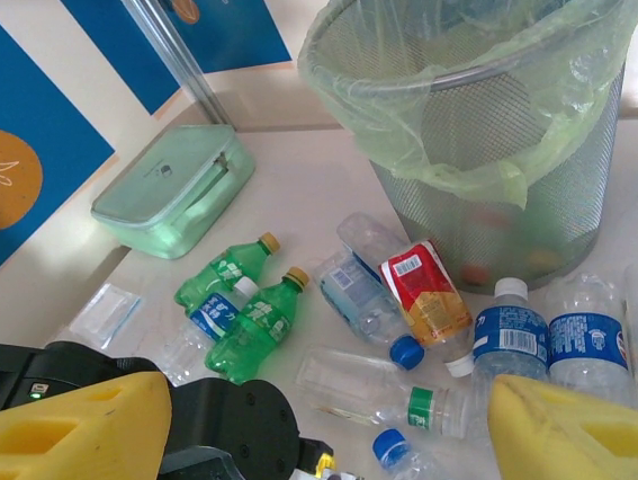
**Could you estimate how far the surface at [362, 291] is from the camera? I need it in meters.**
0.482 meters.

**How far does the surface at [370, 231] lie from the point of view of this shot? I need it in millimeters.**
549 millimeters.

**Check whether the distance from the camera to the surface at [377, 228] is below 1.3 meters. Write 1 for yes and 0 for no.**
1

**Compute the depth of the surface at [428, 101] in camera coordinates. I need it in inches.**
11.1 inches.

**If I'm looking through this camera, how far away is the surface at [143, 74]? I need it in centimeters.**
87.8 centimeters.

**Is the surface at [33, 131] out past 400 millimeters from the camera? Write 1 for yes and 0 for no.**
1

